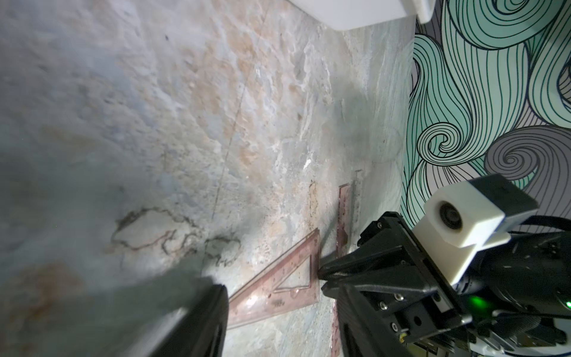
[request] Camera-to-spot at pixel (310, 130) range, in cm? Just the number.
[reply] 15
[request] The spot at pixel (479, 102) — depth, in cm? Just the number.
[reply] 51
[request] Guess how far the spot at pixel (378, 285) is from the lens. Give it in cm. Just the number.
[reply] 16
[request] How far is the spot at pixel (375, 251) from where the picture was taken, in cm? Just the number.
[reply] 18
